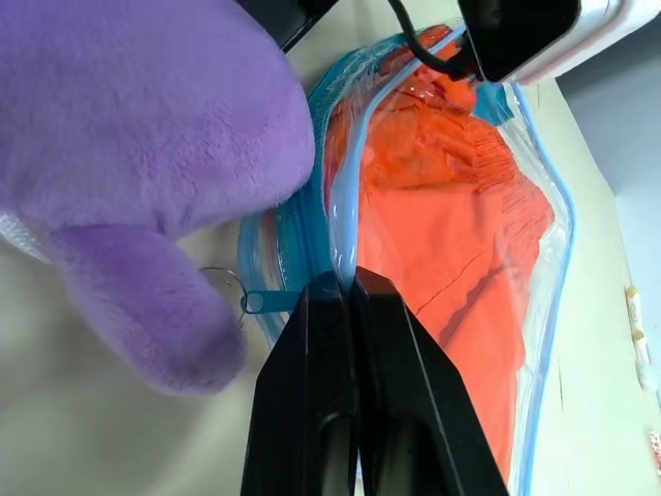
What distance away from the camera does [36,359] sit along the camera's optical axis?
96 mm

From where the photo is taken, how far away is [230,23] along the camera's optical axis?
98mm

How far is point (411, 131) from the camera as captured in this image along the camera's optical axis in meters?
0.183

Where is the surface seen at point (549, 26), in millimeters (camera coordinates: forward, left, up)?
(115, -65, 63)

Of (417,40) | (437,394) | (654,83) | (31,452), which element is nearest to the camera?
(437,394)

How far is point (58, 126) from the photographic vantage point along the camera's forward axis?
73 mm

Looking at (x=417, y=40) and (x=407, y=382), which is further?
(x=417, y=40)

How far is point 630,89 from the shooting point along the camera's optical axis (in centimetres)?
77.6

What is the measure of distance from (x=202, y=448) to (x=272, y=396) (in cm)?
7.0

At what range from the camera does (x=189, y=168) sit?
0.087 m

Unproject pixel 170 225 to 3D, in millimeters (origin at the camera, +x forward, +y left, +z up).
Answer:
(88, 33, 5)

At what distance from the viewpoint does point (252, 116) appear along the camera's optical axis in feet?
0.321

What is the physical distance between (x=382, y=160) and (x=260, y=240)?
0.072 m

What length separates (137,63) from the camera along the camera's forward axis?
8.0 centimetres

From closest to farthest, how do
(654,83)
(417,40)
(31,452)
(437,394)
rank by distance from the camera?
(437,394) < (31,452) < (417,40) < (654,83)

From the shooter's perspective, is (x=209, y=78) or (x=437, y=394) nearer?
(x=437, y=394)

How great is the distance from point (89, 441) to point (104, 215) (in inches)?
2.28

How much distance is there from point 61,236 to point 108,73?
1.28 inches

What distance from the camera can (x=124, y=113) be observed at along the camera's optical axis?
0.260ft

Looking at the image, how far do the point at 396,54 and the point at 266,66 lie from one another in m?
0.092

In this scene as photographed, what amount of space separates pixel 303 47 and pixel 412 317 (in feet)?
0.515

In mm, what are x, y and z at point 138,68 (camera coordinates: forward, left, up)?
(81, 37, 36)
